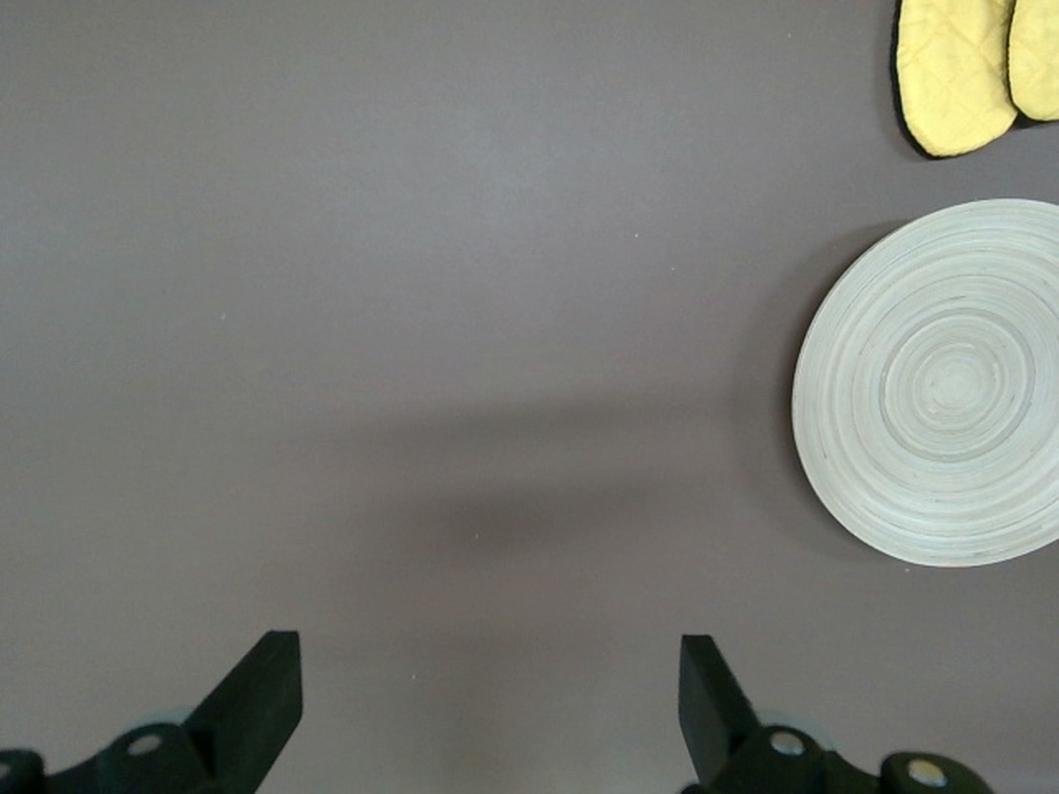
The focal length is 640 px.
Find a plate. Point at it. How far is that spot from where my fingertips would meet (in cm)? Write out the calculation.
Where the fingertips would meet: pixel (494, 646), depth ~ 16.4 cm
Plate: pixel (924, 406), depth ~ 53.0 cm
Ahead = object depth - fingertip depth = 53.0 - 16.4 = 36.6 cm
Right of the fingertips ~ 33.5 cm
Down from the fingertips ~ -6.1 cm
Total distance = sqrt(ahead**2 + right**2 + down**2) = sqrt(36.6**2 + 33.5**2 + (-6.1)**2) = 50.0 cm
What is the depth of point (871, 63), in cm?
49.3
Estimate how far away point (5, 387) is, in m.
0.535
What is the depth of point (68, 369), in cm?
53.3
